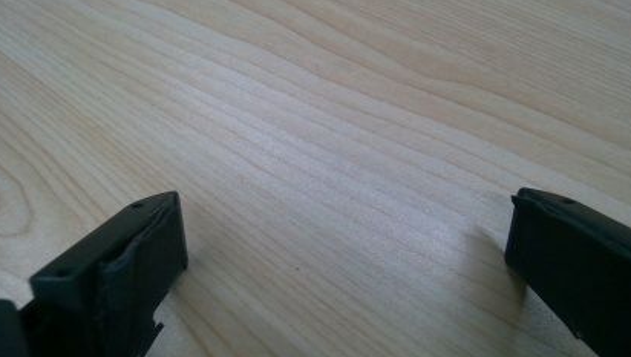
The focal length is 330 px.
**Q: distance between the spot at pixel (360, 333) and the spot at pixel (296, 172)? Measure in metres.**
0.051 metres

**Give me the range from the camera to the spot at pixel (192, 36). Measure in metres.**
0.138 metres

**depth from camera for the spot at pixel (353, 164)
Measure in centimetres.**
11.0 centimetres

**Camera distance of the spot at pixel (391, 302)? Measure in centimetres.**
9.1 centimetres

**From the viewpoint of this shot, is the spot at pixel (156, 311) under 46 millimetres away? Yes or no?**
no

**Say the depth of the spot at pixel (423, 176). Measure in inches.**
4.3 inches

